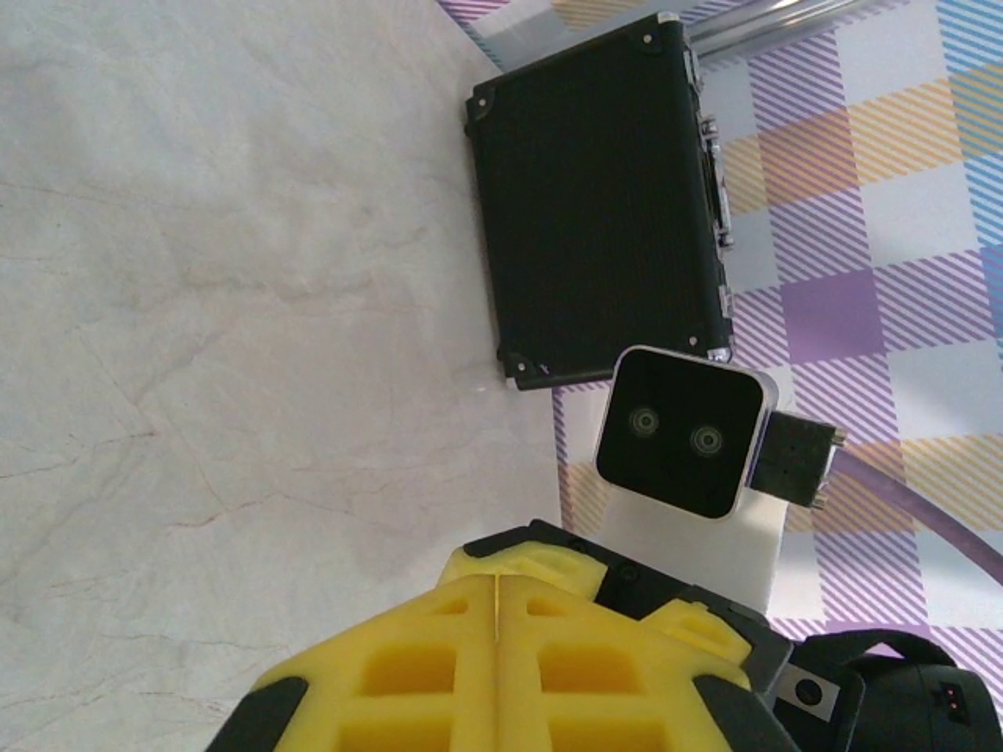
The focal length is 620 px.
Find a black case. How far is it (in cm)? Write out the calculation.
Location: (604, 212)
Edges: (482, 218), (720, 185)
Span in pixels = sqrt((720 - 482)**2 + (218 - 185)**2) = 240 px
Actual span ~ 21.4 cm
Depth = focal length * actual span / span in pixels = 620 * 21.4 / 240 = 55.3 cm
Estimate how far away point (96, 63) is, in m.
0.291
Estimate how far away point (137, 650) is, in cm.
27.4
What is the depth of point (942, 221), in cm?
59.5
